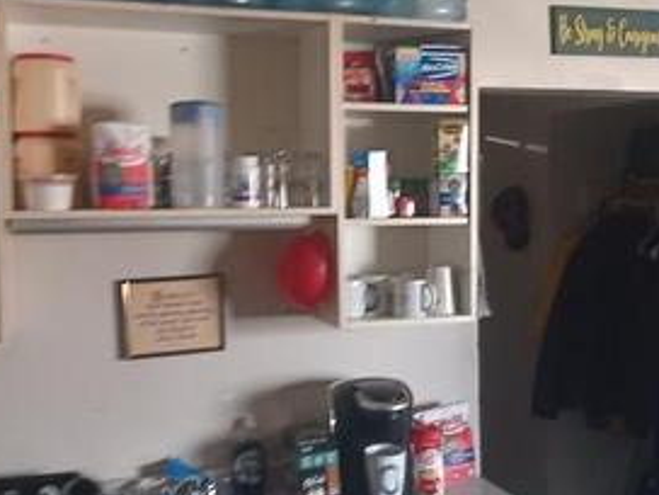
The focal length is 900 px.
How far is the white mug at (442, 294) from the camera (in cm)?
196.2
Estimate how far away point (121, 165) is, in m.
1.66
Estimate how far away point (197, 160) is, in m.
1.74
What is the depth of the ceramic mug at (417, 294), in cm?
194.1
